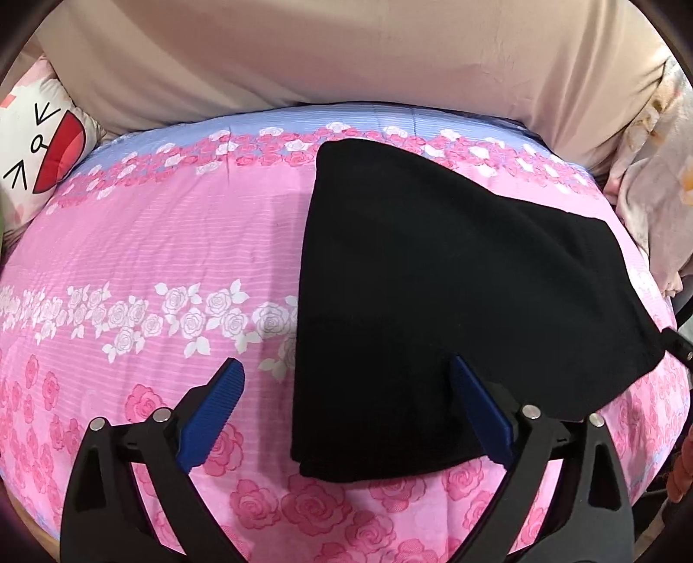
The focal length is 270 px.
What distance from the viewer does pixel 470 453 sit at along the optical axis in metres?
0.11

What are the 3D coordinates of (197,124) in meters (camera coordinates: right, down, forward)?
(-0.270, -0.290, 0.370)

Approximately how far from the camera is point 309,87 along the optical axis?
344 millimetres

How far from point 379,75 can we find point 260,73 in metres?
0.19

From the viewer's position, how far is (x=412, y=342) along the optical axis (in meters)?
0.14

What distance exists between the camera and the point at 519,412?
0.07 meters

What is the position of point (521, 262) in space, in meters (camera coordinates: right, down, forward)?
(0.131, -0.015, 0.167)

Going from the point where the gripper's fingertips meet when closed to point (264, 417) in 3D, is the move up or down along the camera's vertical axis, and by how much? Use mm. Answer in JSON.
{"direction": "down", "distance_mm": 42}

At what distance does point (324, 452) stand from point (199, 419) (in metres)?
0.07

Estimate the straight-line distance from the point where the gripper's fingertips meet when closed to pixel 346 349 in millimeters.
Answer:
4

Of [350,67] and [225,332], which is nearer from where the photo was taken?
[225,332]

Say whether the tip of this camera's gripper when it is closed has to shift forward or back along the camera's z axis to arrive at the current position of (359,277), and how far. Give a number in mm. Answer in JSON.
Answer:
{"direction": "forward", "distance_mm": 25}

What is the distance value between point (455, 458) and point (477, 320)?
81mm

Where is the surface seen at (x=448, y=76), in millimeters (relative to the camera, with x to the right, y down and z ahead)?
(168, -333, 309)

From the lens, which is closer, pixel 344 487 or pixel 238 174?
pixel 344 487

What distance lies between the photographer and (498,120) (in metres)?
0.40

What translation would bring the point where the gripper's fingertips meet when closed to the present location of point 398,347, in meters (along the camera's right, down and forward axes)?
(0.028, -0.001, 0.004)

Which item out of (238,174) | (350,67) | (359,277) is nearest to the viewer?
(359,277)

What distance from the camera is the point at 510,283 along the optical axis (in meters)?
0.16

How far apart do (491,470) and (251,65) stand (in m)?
0.53

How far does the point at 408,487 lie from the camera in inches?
4.36

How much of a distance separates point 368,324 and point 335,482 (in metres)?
0.09

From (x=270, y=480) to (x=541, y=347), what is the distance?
0.18 m

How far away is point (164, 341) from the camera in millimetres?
152

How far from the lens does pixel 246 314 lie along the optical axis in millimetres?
170

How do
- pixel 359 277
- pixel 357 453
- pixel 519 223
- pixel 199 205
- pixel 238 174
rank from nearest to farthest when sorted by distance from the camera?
pixel 357 453 < pixel 359 277 < pixel 519 223 < pixel 199 205 < pixel 238 174

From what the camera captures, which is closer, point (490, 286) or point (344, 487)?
point (344, 487)
